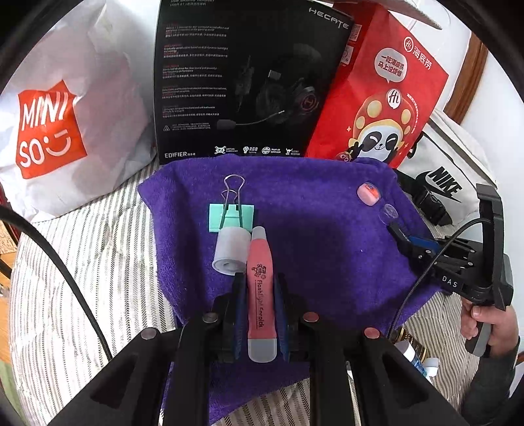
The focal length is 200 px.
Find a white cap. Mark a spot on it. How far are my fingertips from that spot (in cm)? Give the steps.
Where the fingertips would meet: at (258, 279), depth ≈ 13.1 cm
White cap: at (231, 251), depth ≈ 14.8 cm
Ahead = object depth − fingertip depth = 14.8 − 13.1 = 1.7 cm
Right of the fingertips ≈ -2.0 cm
Down from the fingertips ≈ -1.7 cm
Total distance = √(ahead² + right² + down²) = √(1.7² + (-2.0)² + (-1.7)²) = 3.1 cm
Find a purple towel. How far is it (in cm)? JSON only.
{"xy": [311, 229], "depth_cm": 21.1}
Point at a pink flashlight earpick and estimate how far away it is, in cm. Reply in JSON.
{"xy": [260, 295], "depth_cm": 11.1}
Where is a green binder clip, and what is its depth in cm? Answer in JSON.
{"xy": [232, 218], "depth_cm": 18.2}
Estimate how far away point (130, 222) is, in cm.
17.9
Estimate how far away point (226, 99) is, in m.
0.187
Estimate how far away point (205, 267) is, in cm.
16.2
